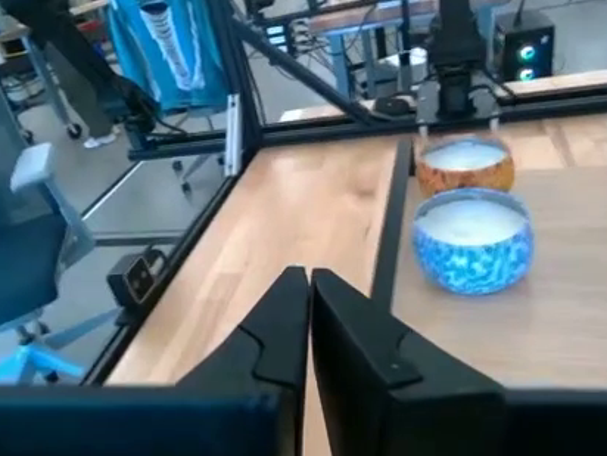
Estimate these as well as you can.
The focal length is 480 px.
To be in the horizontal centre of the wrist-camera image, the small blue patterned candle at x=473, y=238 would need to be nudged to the left.
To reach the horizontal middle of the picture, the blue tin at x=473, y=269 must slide left.
